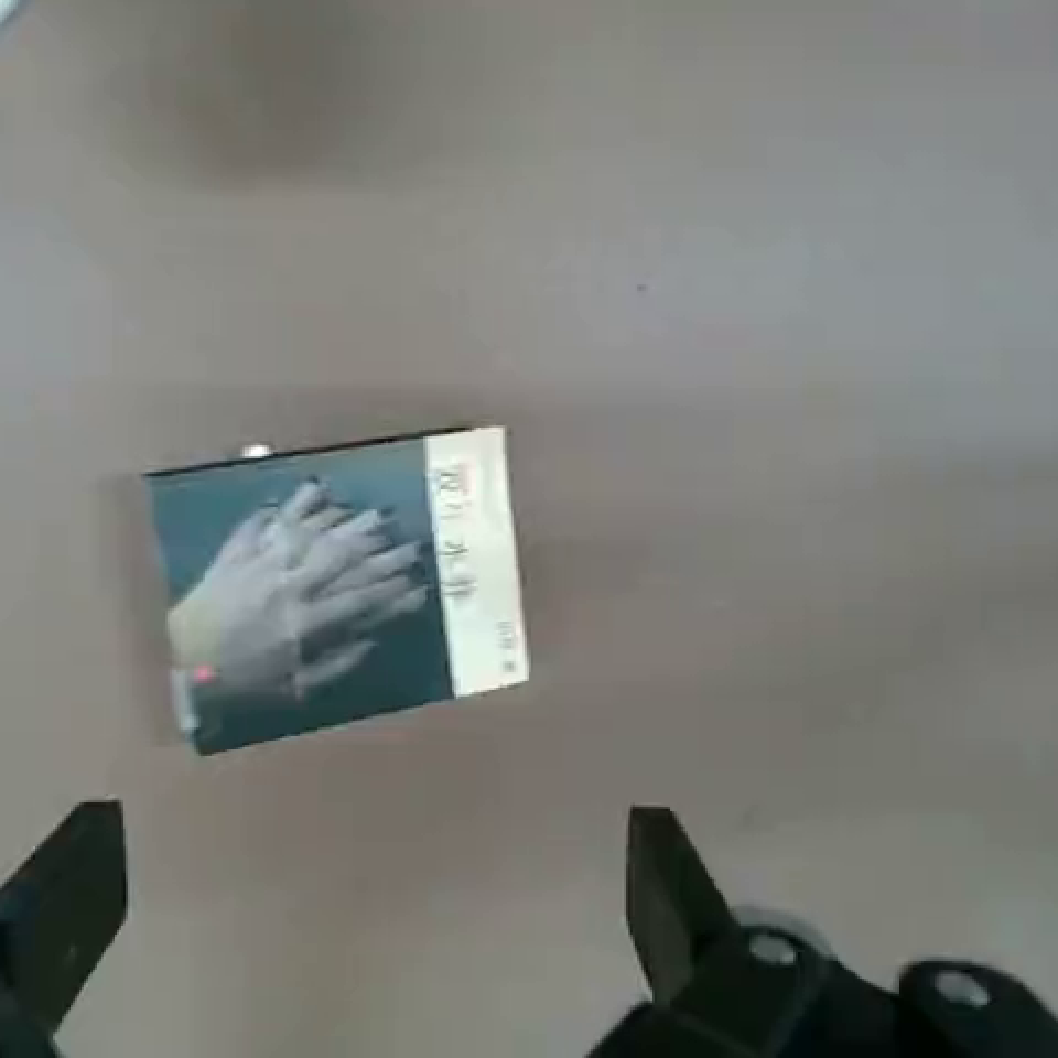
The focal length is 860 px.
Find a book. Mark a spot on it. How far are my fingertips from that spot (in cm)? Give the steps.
Where the fingertips would meet: pixel (381, 819), depth: about 15.6 cm
Book: pixel (336, 589), depth: about 50.0 cm
Forward = object depth - fingertip depth = 50.0 - 15.6 = 34.4 cm
Right of the fingertips: about -4.5 cm
Down from the fingertips: about -2.3 cm
Distance = sqrt(forward^2 + right^2 + down^2) = sqrt(34.4^2 + (-4.5)^2 + (-2.3)^2) = 34.8 cm
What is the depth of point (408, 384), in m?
0.513
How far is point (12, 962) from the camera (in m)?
0.106
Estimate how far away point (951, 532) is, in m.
0.631
